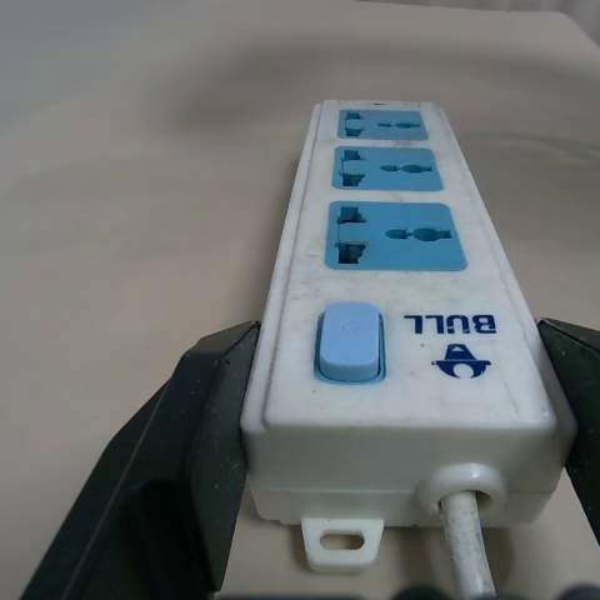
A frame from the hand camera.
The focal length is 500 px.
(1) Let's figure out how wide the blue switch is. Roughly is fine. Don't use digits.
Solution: One centimetre
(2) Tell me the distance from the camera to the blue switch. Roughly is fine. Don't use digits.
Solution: Nine centimetres
